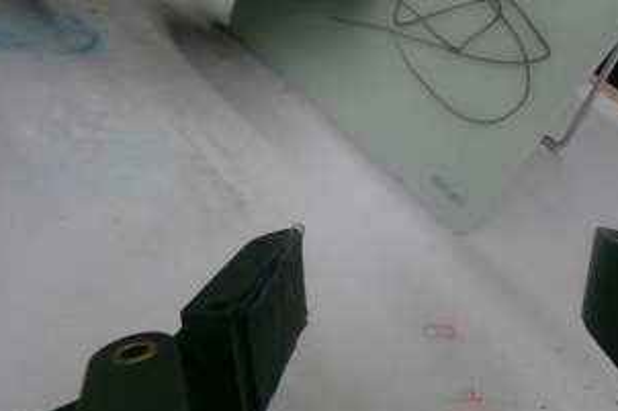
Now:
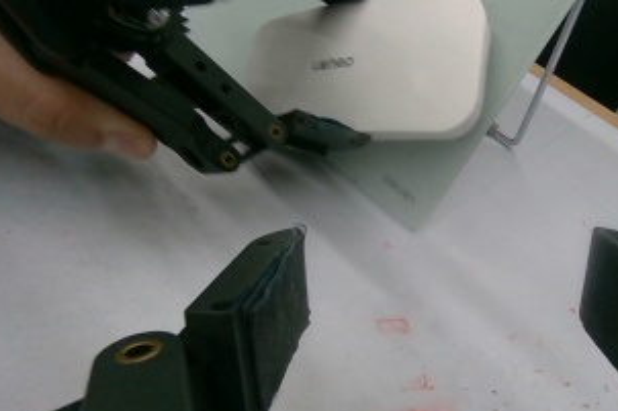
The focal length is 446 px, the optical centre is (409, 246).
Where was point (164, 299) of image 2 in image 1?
hidden
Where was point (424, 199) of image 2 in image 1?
[472, 202]
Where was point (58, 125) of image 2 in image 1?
moved
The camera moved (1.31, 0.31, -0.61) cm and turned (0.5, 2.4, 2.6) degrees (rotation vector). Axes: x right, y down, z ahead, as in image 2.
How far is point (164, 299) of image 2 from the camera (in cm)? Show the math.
In image 1: hidden, so can't triangulate
Estimated depth: about 16.2 cm
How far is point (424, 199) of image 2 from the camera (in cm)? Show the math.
In image 1: (472, 202)
Lens distortion: small
With the camera's turn undone = (472, 202) rotated by (-0.5, -2.4, -2.6) degrees = (451, 204)
Disparity in x = 451 - 424 = 27 px
Pixels from centre = 451 - 409 = 42 px
Depth = (focal length * move right - pixels from centre * move ahead) / disparity = (446 * 1.31 - 42 * (-0.61)) / 27 = (584.26 - (-25.62)) / 27 = 609.88 / 27 = 22.6 cm
